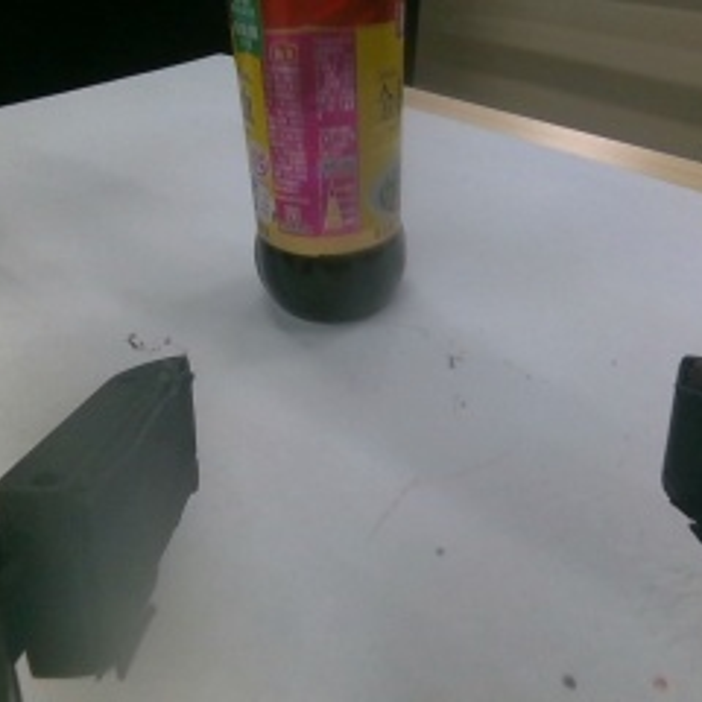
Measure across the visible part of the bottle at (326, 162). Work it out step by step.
Physical size ≈ 5.5 cm
Opposite edges: (250, 162), (399, 162)
Size in the image = 399 - 250 = 149 px
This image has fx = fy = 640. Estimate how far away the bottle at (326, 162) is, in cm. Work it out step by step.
Distance from the camera = focal length · physical size / size in the image = 640 · 5.5 / 149 = 23.6 cm
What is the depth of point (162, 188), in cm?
38.6
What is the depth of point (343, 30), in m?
0.201
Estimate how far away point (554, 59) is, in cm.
147.2
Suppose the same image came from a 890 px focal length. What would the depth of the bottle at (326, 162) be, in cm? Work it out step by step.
Distance from the camera = focal length · physical size / size in the image = 890 · 5.5 / 149 = 32.9 cm
